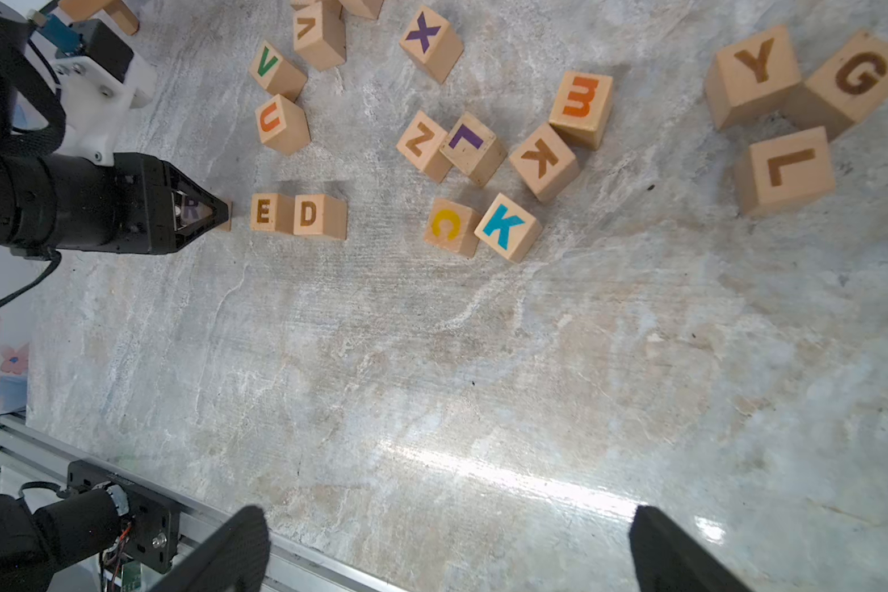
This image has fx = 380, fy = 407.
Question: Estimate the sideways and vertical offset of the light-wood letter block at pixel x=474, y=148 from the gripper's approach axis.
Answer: right by 0.009m and up by 0.063m

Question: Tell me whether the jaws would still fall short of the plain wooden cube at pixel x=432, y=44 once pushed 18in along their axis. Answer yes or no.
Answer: no

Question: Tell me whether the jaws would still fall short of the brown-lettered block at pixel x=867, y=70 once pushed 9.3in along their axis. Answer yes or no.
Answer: no

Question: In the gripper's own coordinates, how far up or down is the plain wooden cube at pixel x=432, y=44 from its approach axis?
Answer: up by 0.122m

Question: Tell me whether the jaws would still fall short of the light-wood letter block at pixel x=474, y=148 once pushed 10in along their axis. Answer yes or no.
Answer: no

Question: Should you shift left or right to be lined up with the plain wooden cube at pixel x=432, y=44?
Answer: left

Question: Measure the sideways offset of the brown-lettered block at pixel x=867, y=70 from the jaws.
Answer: right by 0.188m

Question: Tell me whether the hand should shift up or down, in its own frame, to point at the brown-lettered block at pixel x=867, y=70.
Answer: up

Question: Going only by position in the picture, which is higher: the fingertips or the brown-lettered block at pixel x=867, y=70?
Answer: the brown-lettered block at pixel x=867, y=70

